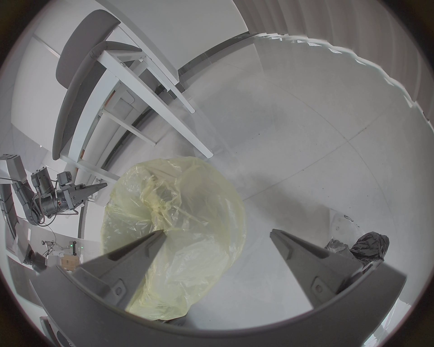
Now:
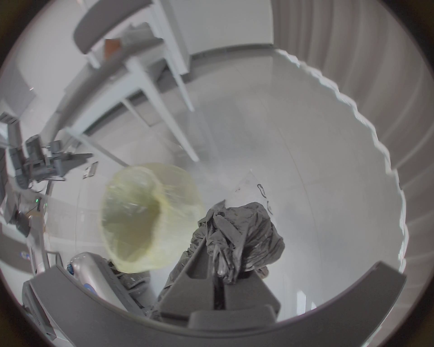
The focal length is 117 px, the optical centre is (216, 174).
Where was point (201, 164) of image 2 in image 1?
[217, 160]
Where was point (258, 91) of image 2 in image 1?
[252, 71]
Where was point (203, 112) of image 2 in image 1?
[204, 110]
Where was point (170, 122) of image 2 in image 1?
[164, 113]
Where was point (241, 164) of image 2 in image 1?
[265, 142]
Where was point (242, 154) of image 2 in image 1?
[262, 132]
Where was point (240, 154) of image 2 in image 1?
[260, 132]
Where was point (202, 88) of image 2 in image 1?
[197, 91]
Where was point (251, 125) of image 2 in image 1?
[260, 101]
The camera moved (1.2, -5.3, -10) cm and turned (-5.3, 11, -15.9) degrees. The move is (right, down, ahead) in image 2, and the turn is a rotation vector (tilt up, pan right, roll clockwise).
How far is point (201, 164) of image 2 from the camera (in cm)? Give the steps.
Match in image 1: (217, 160)
Lens distortion: small
With the camera's turn undone = (217, 160) rotated by (5.3, -11, 15.9) degrees = (200, 146)
Shift in y = 146 − 164 = -18 px
Pixels from centre = 146 − 174 = -28 px
Depth = (focal length × move down − pixels from centre × move ahead) / shift = (117 × (-5.3) − (-28) × (-10)) / (-18) = (-620.1 − 280) / (-18) = -900.1 / (-18) = 50.0 cm
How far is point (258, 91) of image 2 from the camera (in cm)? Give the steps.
Match in image 1: (252, 71)
Lens distortion: too large to triangulate
Depth by eye ≈ 62.5 cm
